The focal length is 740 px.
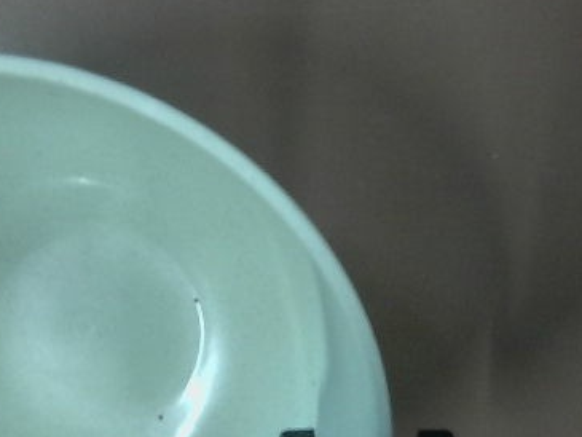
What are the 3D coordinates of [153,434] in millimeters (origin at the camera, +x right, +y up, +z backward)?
(-33, -52, -181)

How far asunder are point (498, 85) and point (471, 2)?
0.76 inches

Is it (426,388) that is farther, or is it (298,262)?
(426,388)

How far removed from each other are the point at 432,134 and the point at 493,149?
1.4 centimetres

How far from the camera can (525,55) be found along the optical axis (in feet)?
0.54

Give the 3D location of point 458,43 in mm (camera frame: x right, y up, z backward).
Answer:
(37, 39, -164)

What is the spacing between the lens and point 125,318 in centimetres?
17.4

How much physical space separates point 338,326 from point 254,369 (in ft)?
0.13

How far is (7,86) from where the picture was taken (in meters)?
0.12

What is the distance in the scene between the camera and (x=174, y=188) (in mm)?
157

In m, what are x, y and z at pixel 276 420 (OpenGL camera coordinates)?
(-0.003, -0.046, -0.170)

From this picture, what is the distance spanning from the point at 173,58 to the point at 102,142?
0.102ft

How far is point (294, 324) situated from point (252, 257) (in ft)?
0.06

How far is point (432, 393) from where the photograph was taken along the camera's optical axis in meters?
0.19

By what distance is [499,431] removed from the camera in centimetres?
18.8

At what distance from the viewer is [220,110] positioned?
17.0 cm

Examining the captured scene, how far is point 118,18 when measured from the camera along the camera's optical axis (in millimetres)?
165

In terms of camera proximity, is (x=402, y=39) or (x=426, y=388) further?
(x=426, y=388)

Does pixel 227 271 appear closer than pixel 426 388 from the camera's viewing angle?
Yes

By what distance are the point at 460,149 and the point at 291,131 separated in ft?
0.13

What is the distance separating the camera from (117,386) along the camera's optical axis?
0.18 m
